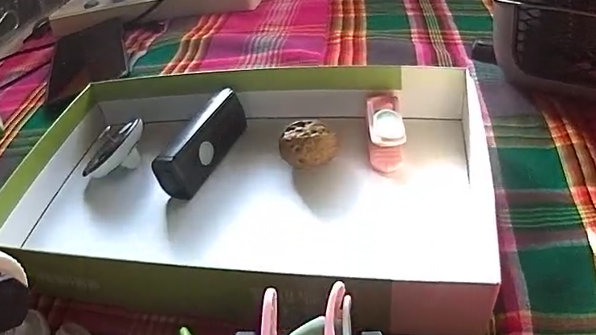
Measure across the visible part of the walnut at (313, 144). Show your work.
Actual span ≈ 2.9 cm
Edges: (279, 144), (337, 144)
Span in the image = 337 − 279 = 58 px
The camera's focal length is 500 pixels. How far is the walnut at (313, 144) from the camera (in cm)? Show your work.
Depth = focal length × actual span ÷ span in the image = 500 × 2.9 ÷ 58 = 25.0 cm
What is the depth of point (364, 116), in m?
0.283
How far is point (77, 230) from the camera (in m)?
0.250
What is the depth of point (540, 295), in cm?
18.6
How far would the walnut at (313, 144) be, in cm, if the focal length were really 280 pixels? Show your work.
Depth = focal length × actual span ÷ span in the image = 280 × 2.9 ÷ 58 = 14.0 cm
